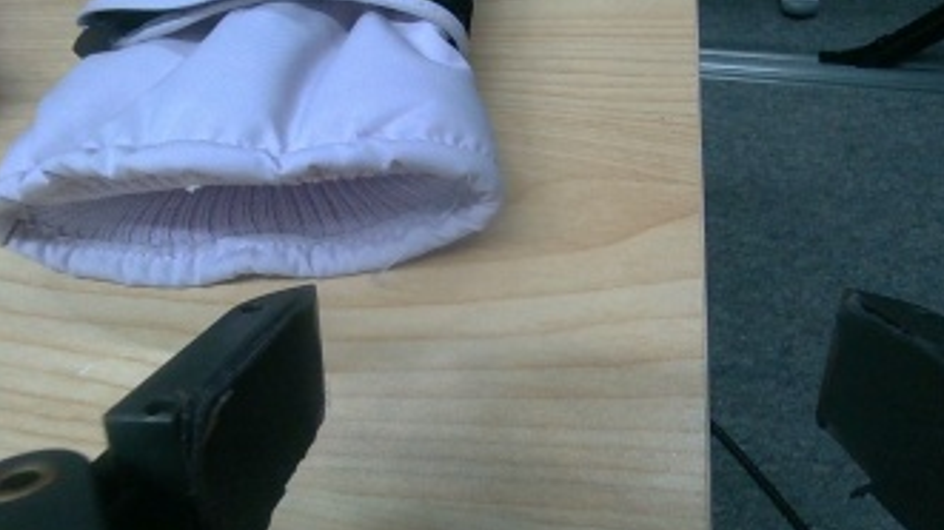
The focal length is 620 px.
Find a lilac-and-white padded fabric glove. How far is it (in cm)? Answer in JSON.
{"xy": [260, 141], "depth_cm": 12.3}
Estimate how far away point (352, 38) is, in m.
0.142
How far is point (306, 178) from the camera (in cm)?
12.4
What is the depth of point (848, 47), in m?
1.224
